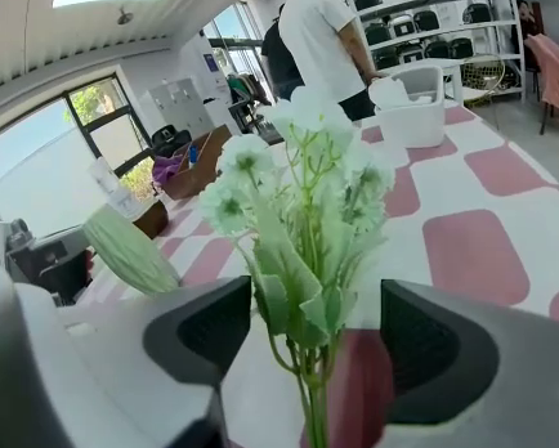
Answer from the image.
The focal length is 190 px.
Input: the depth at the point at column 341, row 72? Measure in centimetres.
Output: 79.3 centimetres.
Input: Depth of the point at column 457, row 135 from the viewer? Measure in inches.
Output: 6.9 inches.
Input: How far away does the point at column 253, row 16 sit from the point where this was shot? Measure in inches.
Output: 176.9 inches.
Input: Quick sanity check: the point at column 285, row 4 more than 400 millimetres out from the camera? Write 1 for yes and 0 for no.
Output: 1
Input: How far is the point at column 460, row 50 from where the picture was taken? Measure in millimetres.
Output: 1060 millimetres.
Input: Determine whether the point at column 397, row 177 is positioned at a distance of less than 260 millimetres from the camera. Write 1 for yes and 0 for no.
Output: 1
